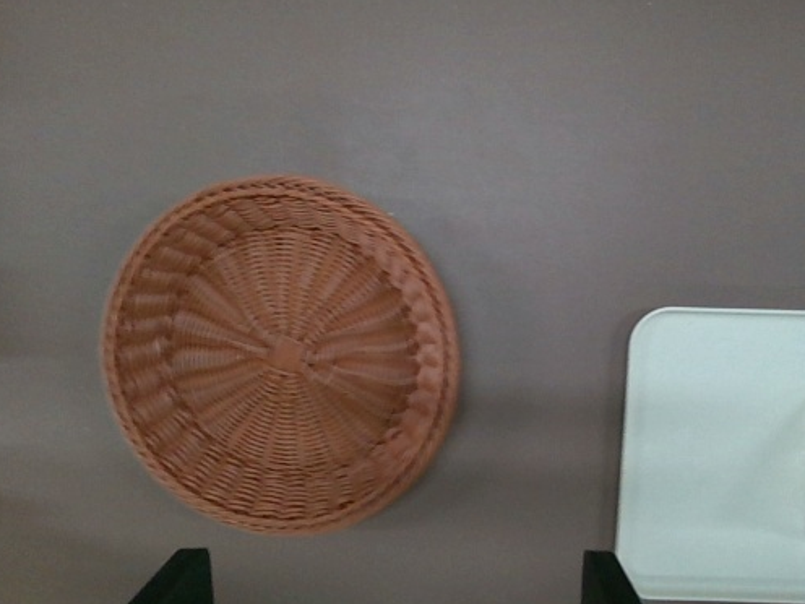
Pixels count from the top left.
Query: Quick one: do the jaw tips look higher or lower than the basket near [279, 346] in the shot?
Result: In the shot, the jaw tips appear lower than the basket near [279, 346].
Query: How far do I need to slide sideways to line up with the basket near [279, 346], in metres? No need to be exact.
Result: I need to move sideways to line up with the basket near [279, 346], and the move is 0.13 m to the left.
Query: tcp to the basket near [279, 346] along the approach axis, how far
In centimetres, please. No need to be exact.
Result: The fingertips would come level with the basket near [279, 346] after a forward move of 39 cm.
